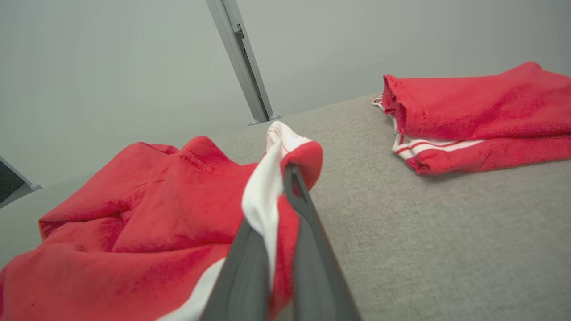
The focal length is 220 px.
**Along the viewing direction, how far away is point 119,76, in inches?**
23.9 in.

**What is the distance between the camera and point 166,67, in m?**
0.595 m.

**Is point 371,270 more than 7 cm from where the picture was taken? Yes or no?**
Yes.

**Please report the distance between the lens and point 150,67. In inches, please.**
23.4 in.

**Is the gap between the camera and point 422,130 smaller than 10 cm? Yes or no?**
No.

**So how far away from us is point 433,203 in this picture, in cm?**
16.3 cm.

